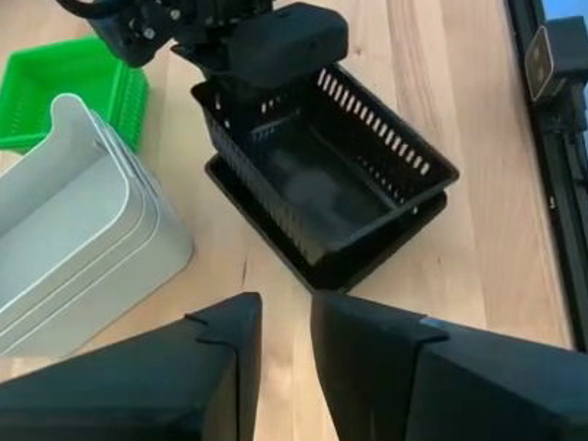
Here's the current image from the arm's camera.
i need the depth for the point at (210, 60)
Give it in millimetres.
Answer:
approximately 303 millimetres
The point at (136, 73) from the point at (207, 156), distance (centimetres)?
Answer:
approximately 13 centimetres
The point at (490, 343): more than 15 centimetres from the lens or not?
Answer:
no
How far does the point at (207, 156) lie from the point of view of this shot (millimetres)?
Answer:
approximately 496 millimetres
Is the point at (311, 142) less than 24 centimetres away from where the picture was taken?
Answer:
no
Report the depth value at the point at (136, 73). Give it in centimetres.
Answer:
approximately 52 centimetres
